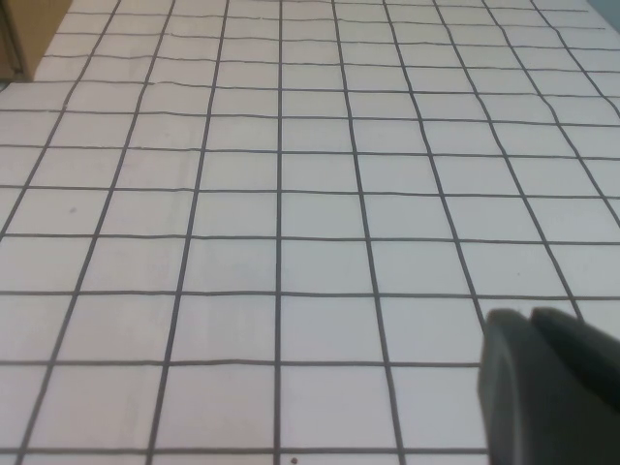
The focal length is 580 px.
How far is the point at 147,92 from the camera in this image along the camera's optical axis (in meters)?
0.406

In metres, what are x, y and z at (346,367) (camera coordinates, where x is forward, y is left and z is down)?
(0.253, -0.019, 0.056)

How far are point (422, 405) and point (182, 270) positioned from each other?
130 mm

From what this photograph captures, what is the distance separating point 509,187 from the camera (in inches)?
13.67

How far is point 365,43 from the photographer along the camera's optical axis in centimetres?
47.5

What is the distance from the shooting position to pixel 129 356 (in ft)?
0.827

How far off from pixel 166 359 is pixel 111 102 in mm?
215

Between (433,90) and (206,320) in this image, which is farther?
(433,90)

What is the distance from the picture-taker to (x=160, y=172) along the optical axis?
343 millimetres

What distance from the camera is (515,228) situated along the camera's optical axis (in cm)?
32.2

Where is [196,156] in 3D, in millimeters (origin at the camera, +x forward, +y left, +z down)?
(356, 64, -50)

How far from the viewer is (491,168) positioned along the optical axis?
36.1cm

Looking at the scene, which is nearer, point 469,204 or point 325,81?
point 469,204

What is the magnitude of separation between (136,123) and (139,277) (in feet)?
0.443

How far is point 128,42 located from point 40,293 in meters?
0.256

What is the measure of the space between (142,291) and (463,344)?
15.0 centimetres

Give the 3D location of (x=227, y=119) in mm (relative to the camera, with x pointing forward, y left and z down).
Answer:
(387, 49, -79)

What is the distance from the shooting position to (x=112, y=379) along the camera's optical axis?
0.800 ft

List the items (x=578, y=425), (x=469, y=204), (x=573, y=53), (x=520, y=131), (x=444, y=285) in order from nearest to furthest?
(x=578, y=425) < (x=444, y=285) < (x=469, y=204) < (x=520, y=131) < (x=573, y=53)

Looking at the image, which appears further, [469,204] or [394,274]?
[469,204]

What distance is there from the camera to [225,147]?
36.4 centimetres

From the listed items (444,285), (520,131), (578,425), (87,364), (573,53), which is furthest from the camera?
(573,53)
